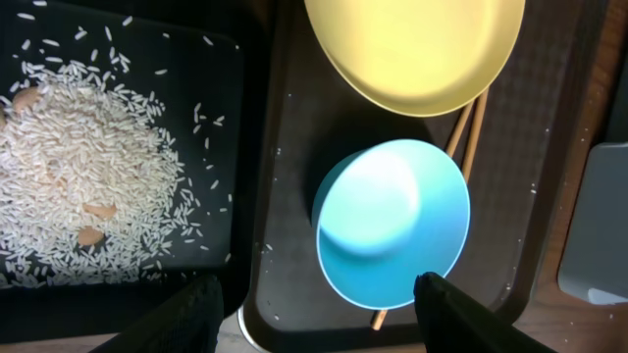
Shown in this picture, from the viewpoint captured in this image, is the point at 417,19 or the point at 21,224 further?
the point at 417,19

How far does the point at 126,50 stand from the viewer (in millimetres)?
186

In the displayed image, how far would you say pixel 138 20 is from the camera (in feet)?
0.608

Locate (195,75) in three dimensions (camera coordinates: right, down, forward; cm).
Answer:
(-7.7, -6.4, 20.1)

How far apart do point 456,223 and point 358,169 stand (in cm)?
8.4

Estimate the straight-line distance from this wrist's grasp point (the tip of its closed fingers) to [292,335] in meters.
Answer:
0.188

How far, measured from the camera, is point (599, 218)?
1.078ft

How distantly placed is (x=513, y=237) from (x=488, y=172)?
83mm

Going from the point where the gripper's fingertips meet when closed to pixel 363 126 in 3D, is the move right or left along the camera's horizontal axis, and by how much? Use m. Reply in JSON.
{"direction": "right", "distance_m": 0.037}

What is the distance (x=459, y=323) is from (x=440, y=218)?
0.631ft

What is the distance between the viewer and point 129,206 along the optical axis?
19.9cm

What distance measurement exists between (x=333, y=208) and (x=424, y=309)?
0.511ft

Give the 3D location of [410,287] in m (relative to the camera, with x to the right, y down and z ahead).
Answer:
(0.070, 0.083, 0.237)

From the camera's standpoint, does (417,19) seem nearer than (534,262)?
Yes

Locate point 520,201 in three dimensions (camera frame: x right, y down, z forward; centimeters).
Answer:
(20.4, 2.5, 31.7)

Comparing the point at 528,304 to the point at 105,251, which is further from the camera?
the point at 528,304

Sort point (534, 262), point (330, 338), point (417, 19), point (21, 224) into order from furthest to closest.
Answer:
point (534, 262)
point (330, 338)
point (417, 19)
point (21, 224)

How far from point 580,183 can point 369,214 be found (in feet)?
0.876

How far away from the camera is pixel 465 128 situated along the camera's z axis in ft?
0.913

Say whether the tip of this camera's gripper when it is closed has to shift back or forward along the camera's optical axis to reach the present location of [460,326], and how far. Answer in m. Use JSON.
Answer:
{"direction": "back", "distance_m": 0.028}

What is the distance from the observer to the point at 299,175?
0.771 feet

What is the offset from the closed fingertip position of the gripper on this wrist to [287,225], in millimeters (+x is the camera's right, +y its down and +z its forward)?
(-21, 2, 143)

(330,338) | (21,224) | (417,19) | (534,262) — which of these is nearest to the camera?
(21,224)

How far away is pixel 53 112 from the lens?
17.6 cm

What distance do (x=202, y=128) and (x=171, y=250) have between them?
8.5 centimetres

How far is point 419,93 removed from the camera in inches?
9.85

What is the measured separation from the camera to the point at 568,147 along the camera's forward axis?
31.2 centimetres
